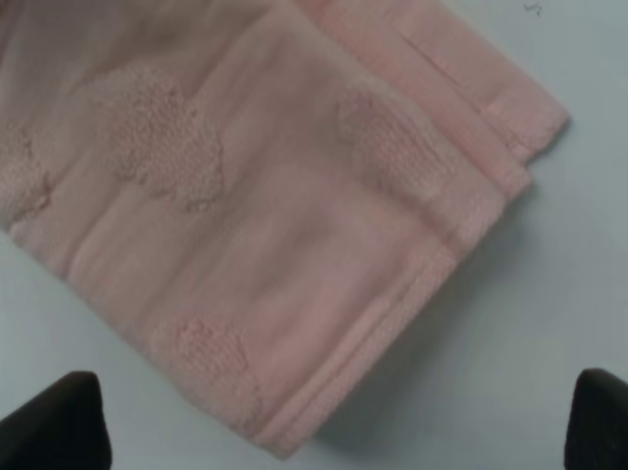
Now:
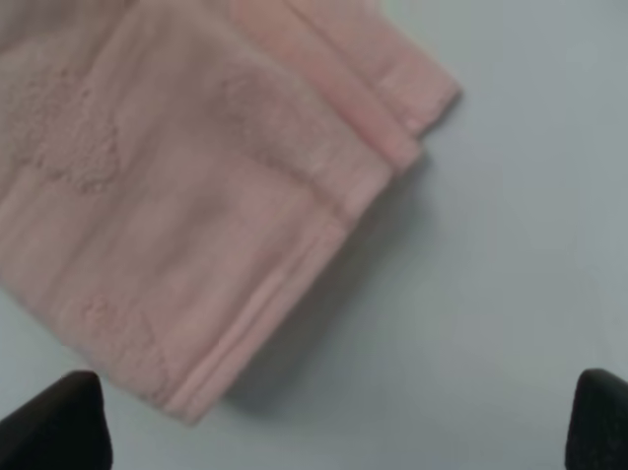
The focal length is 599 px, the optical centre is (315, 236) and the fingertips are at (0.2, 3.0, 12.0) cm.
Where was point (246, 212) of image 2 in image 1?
[352, 237]
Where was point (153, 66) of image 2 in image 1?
[265, 88]
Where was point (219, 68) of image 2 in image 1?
[333, 92]
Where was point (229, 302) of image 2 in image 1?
[330, 328]
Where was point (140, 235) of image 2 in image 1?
[241, 257]
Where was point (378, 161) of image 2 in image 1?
[492, 189]
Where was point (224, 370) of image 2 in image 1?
[321, 402]
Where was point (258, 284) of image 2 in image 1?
[362, 311]
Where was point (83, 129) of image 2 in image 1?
[189, 148]
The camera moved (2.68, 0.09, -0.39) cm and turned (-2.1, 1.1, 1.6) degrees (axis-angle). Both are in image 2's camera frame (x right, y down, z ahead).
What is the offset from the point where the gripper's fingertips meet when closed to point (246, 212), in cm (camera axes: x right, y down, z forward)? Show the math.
Match in image 1: (352, 237)
Lens distortion: small
With the camera's turn undone = (352, 237) rotated by (2.1, -1.1, -1.6) degrees = (340, 214)
Disparity in x = 340 - 246 = 94 px
Pixels from centre = 340 - 315 = 25 px
Depth = (focal length * move right - pixels from centre * move ahead) / disparity = (599 * 2.68 - 25 * (-0.39)) / 94 = (1605.32 - (-9.75)) / 94 = 1615.07 / 94 = 17.2 cm
Right of the camera = (x - centre x) * depth / focal length = (246 - 315) * 17.2 / 599 = -2.0 cm
Down from the camera = (y - centre y) * depth / focal length = (212 - 236) * 17.2 / 599 = -0.7 cm
Offset = (right, down, depth) - fingertips = (-2.0, -0.7, 17.2) - (0.2, 3.0, 12.0) = (-2.2, -3.7, 5.2) cm
Between the fingers? no
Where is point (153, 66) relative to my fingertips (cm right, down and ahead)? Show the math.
Match in image 1: (265, 88)
Lens distortion: small
With the camera's turn undone = (265, 88) rotated by (2.1, -1.1, -1.6) degrees = (248, 66)
Disparity in x = 248 - 153 = 95 px
Pixels from centre = 248 - 315 = -67 px
Depth = (focal length * move right - pixels from centre * move ahead) / disparity = (599 * 2.68 - (-67) * (-0.39)) / 95 = (1605.32 - 26.13) / 95 = 1579.19 / 95 = 16.6 cm
Right of the camera = (x - centre x) * depth / focal length = (153 - 315) * 16.6 / 599 = -4.5 cm
Down from the camera = (y - centre y) * depth / focal length = (66 - 236) * 16.6 / 599 = -4.7 cm
Offset = (right, down, depth) - fingertips = (-4.5, -4.7, 16.6) - (0.2, 3.0, 12.0) = (-4.7, -7.7, 4.6) cm
Between the fingers? no
